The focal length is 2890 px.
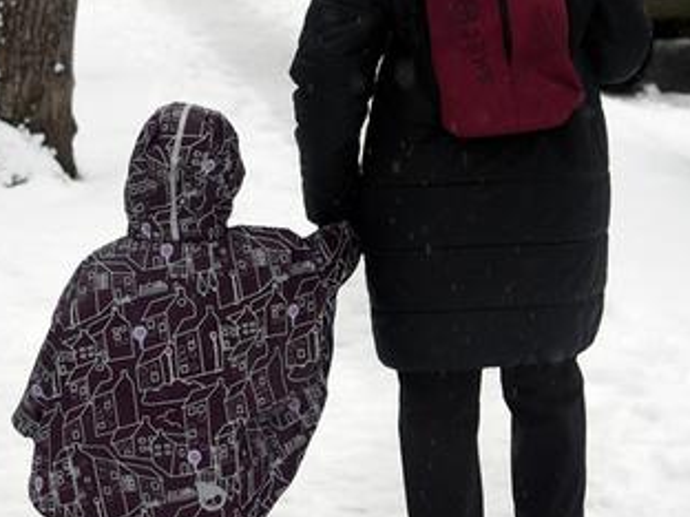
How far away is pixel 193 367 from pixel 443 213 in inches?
19.9

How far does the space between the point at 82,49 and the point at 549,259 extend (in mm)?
11279

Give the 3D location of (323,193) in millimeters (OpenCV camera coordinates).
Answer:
(-36, -113, 5032)

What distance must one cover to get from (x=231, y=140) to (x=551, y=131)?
56 cm

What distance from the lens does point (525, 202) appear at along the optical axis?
5.03 metres

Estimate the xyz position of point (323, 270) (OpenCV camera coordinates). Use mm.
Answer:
(-37, 21, 5104)

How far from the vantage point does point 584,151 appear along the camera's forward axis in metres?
5.08

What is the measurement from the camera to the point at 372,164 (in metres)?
5.07

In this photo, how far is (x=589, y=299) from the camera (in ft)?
16.9

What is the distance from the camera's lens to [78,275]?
5026 millimetres

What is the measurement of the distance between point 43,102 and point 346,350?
9.23 feet

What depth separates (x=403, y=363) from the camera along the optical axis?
16.7 feet

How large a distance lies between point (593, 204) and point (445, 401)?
1.44 feet

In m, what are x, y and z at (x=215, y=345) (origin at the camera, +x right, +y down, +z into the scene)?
(-0.22, 0.15, 5.03)

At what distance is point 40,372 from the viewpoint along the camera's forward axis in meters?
5.06

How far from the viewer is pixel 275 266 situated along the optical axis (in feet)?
16.7

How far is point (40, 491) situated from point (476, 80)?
1.05 meters

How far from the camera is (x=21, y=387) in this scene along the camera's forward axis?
26.1ft
